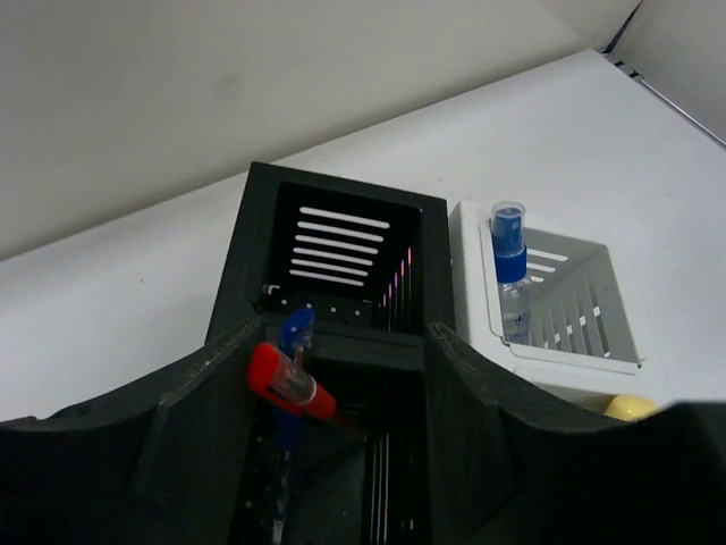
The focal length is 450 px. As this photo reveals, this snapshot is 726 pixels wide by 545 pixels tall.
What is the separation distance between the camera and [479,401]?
82 mm

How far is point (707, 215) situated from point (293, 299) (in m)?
0.504

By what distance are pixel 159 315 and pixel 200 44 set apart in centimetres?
17.7

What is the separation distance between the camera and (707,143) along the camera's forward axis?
599mm

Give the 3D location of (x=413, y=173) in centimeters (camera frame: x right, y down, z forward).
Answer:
(5.4, -10.4, 43.4)

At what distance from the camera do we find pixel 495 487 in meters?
0.073

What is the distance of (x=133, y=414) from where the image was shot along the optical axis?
0.233 feet

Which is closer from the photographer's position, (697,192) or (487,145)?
(487,145)

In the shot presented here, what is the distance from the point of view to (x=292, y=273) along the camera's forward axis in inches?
11.58

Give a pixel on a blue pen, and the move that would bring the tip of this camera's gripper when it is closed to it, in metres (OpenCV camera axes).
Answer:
(295,336), offset (-0.019, 0.005, 0.021)

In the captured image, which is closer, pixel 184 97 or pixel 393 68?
pixel 184 97

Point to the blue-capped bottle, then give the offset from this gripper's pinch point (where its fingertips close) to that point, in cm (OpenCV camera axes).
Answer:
(507,271), offset (8.6, -2.1, 9.0)

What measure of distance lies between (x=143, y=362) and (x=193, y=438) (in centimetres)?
22.2

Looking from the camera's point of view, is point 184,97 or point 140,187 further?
point 140,187

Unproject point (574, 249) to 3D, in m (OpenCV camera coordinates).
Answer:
(0.126, -0.018, 0.257)

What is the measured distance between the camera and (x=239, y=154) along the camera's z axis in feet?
1.210

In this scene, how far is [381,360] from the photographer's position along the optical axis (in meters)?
0.185

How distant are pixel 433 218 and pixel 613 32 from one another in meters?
0.692

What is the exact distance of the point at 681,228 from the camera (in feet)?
1.601

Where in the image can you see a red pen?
[290, 386]
